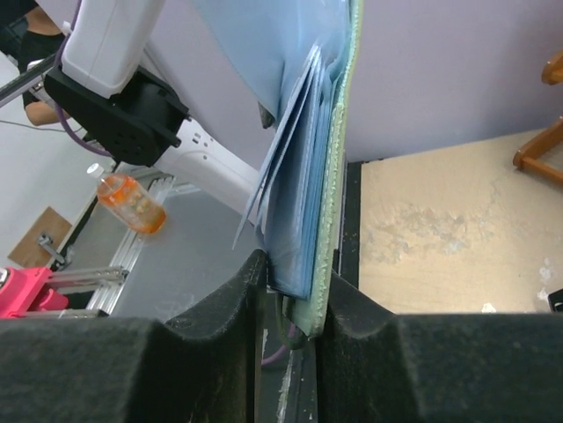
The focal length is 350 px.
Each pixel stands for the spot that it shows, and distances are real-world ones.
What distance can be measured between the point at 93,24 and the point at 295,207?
308 mm

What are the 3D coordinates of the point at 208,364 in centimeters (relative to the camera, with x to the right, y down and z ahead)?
(-1.2, 2.2, 5.1)

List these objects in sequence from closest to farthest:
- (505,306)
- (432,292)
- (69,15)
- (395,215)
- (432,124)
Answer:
(505,306) → (432,292) → (395,215) → (432,124) → (69,15)

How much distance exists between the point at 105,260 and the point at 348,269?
2174 millimetres

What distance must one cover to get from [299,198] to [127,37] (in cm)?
30.0

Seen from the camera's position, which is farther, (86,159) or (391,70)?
(86,159)

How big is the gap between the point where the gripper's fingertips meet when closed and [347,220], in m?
0.523

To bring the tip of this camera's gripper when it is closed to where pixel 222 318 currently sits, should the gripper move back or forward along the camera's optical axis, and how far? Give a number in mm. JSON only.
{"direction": "back", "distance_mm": 75}

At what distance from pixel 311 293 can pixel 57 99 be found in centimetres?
37.2

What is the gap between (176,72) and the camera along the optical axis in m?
0.686

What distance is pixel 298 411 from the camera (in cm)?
47.5

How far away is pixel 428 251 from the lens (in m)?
0.551

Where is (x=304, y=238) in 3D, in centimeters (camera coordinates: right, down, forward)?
(0.5, 0.6, 9.8)

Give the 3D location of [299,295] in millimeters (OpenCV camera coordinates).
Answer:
(3, 23, 99)

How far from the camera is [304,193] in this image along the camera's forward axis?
99 millimetres

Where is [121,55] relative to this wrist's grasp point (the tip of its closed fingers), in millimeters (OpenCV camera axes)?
(-155, -167, 173)

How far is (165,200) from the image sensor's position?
0.948 metres

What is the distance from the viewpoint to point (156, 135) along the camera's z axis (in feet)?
1.249

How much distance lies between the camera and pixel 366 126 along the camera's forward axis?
0.713 meters

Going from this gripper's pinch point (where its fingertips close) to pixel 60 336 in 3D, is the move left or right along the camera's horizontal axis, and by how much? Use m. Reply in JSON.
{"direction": "left", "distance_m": 0.021}

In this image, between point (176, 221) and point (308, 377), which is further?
point (176, 221)

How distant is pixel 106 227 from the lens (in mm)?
2558

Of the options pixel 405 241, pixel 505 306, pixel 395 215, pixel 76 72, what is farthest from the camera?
pixel 395 215

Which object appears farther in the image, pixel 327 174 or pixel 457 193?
pixel 457 193

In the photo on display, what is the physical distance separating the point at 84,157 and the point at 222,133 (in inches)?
99.63

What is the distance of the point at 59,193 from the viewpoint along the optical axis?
2.566 m
